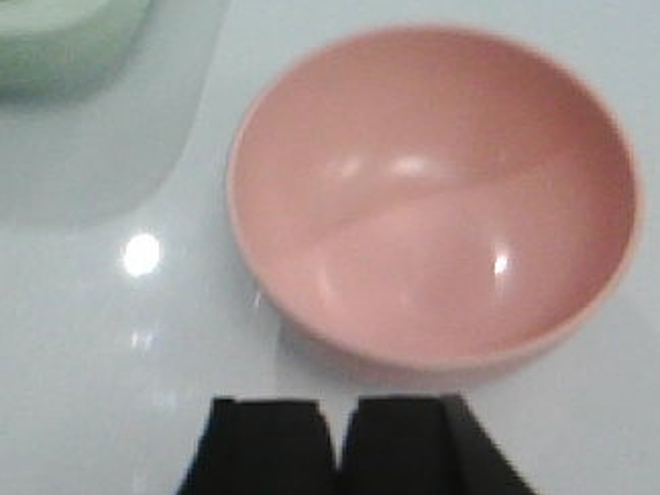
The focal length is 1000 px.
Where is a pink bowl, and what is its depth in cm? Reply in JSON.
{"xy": [436, 196], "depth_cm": 38.2}
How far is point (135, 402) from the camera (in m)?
0.345
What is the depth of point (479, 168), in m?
0.386
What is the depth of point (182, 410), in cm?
34.3
